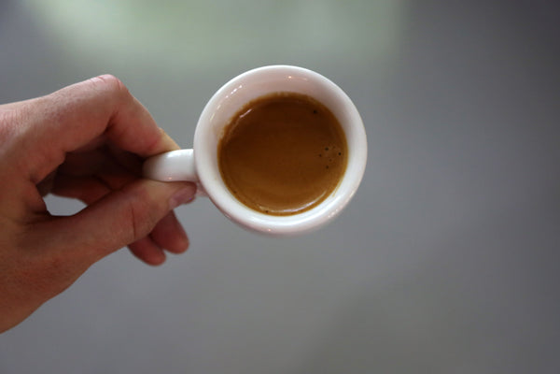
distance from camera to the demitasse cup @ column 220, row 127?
10.8 inches
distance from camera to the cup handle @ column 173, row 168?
10.4 inches
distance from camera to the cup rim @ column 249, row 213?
9.9 inches
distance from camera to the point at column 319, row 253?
13.4 inches
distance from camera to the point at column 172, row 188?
10.6 inches
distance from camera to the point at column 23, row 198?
9.9 inches
